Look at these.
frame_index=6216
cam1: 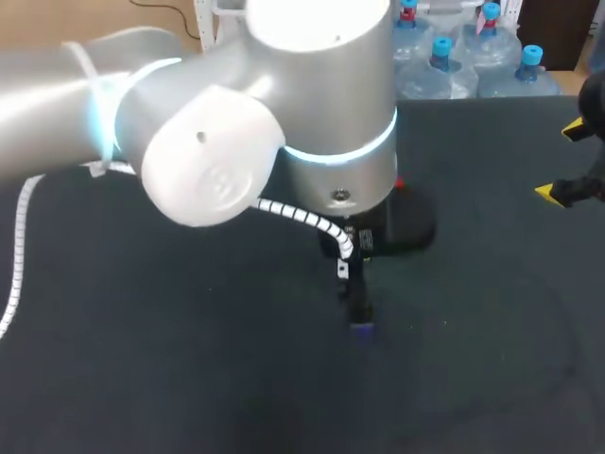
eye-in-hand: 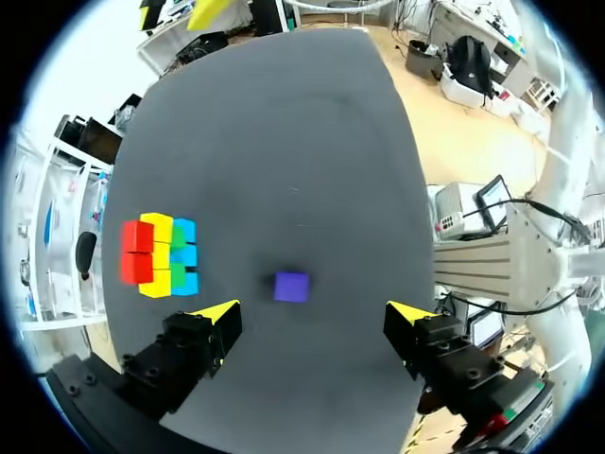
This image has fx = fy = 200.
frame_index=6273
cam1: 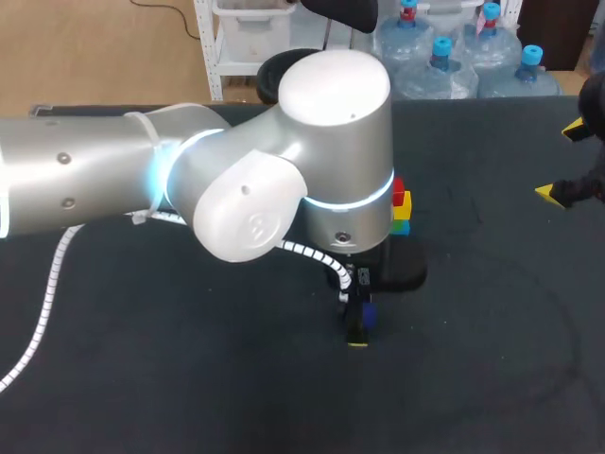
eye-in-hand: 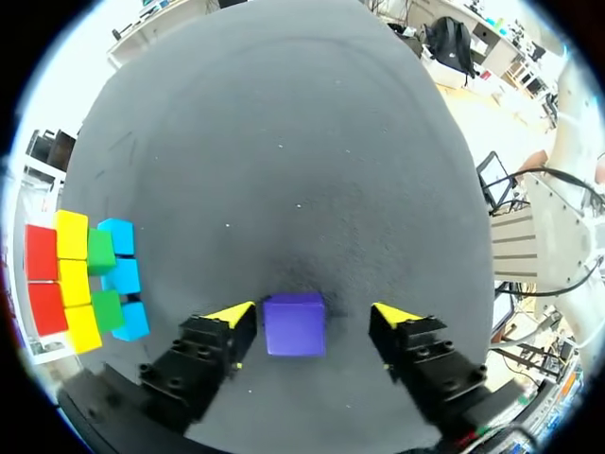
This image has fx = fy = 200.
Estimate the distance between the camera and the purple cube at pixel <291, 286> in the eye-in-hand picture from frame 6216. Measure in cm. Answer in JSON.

{"answer_cm": 19.9}

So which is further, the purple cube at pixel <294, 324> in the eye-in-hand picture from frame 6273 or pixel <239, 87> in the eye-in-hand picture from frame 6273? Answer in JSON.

{"answer": "pixel <239, 87> in the eye-in-hand picture from frame 6273"}

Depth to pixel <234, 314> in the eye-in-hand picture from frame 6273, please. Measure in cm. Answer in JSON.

{"answer_cm": 8.6}

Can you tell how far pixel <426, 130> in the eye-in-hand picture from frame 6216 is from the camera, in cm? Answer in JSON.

{"answer_cm": 100.8}

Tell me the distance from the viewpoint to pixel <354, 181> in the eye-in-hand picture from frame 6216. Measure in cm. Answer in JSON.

{"answer_cm": 24.0}

